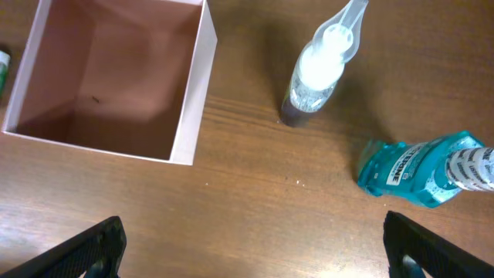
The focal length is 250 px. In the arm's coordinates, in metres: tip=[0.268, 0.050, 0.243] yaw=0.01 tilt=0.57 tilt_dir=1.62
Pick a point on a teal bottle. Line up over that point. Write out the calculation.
Teal bottle: pixel (422, 172)
Spot straight below the gripper: (250, 190)
Offset right in the image ~ 0.152 m
Offset up in the image ~ 0.023 m
Image right, in the arm's axes = (cos(yaw), sin(yaw)) = (cos(0.01), sin(0.01)) = (1.000, 0.010)
Image up, in the arm's axes = (-sin(yaw), cos(yaw)) = (-0.010, 1.000)
Move = offset right * image right + offset up * image up = 0.152 * (1.000, 0.010) + 0.023 * (-0.010, 1.000) = (0.152, 0.025) m
New position = tip + move = (0.268, 0.050) + (0.152, 0.025) = (0.420, 0.075) m
Length of the move = sqrt(0.152**2 + 0.025**2) = 0.154 m
Already lined up (within 0.02 m)? 0.154 >= 0.02, so no
